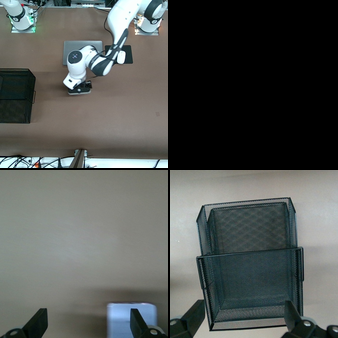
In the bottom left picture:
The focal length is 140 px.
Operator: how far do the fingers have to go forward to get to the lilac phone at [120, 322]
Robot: Close to 3.2cm.
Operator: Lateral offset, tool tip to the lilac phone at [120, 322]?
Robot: Maybe 4.2cm right.
